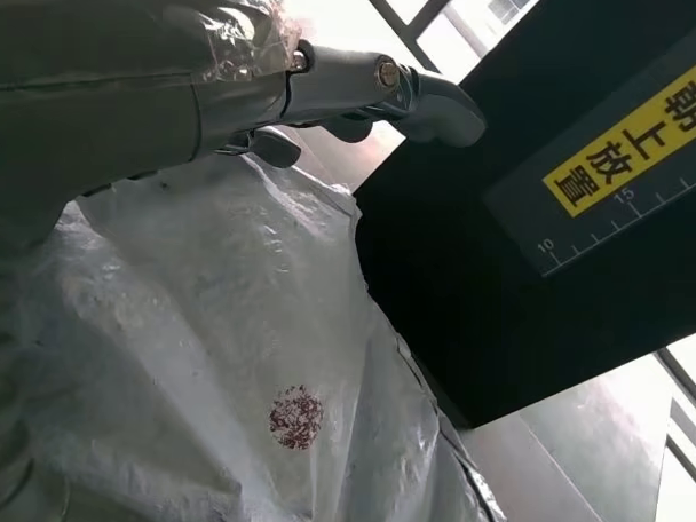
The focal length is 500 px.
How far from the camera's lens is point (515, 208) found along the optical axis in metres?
0.244

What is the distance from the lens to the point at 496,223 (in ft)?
0.826

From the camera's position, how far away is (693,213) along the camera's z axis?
0.676 feet

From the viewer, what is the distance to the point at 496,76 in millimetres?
224

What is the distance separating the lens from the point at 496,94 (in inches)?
8.94

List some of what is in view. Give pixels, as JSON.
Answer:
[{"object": "parcel", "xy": [227, 361]}]

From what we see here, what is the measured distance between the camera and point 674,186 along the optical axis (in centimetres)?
20.6

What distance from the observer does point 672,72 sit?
7.53 inches
